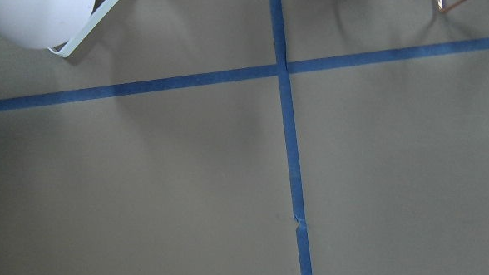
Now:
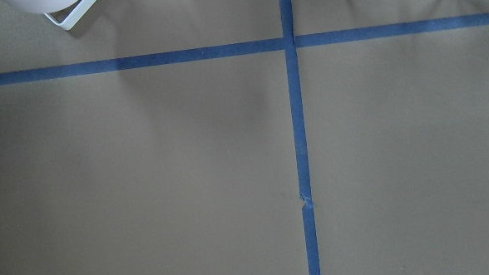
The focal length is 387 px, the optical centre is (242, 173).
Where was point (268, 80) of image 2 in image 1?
[262, 105]
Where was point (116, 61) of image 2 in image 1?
[112, 88]
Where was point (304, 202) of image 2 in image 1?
[298, 223]
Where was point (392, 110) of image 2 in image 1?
[383, 134]
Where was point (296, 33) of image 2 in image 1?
[289, 60]
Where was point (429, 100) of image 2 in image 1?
[419, 124]
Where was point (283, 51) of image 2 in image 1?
[276, 78]
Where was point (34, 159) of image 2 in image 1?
[33, 183]
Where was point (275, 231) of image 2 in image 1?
[270, 252]
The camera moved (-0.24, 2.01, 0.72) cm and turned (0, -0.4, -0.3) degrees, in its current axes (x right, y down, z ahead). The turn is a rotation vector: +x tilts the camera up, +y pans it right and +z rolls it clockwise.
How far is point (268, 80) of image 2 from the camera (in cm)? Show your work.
In image 1: (262, 105)
Lens distortion: small
Corrected for the turn = (262, 105) rotated by (0, 0.4, 0.3) degrees = (265, 105)
Disparity in y = 105 - 80 = 25 px
Pixels from centre = 105 - 173 = -68 px
Depth = (focal length · move down - pixels from centre · move ahead) / disparity = (387 · 2.01 - (-68) · 0.72) / 25 = (777.87 - (-48.96)) / 25 = 826.83 / 25 = 33.1 cm
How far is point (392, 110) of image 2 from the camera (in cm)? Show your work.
In image 1: (383, 134)
Lens distortion: small
Corrected for the turn = (383, 134) rotated by (0, 0.4, 0.3) degrees = (386, 135)
Disparity in y = 135 - 110 = 25 px
Pixels from centre = 135 - 173 = -38 px
Depth = (focal length · move down - pixels from centre · move ahead) / disparity = (387 · 2.01 - (-38) · 0.72) / 25 = (777.87 - (-27.36)) / 25 = 805.23 / 25 = 32.2 cm
